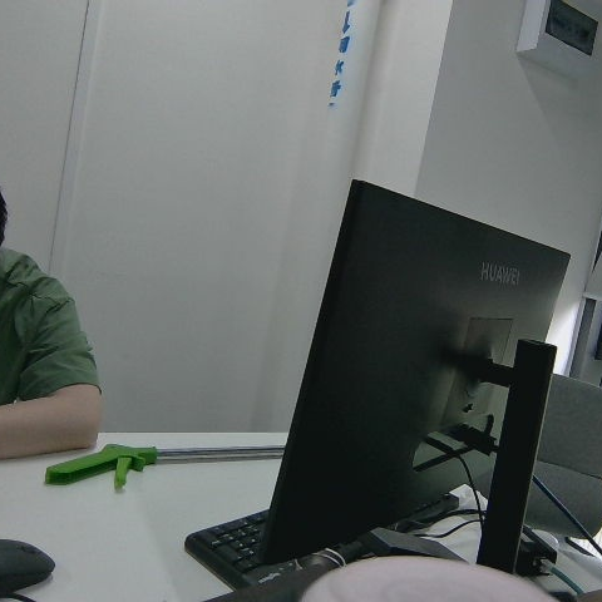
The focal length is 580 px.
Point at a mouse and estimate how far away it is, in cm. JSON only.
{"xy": [0, 565], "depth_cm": 56.3}
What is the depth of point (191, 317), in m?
2.266
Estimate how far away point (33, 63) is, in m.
1.864
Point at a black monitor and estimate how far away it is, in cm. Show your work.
Location: (433, 289)
Endpoints: (383, 526), (461, 217)
Size in pixels = √((461 − 383)² + (526 − 217)²) = 319 px
Real size ≈ 31.5 cm
Depth = focal length × real size / size in pixels = 580 × 31.5 / 319 = 57.3 cm
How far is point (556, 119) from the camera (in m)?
2.112
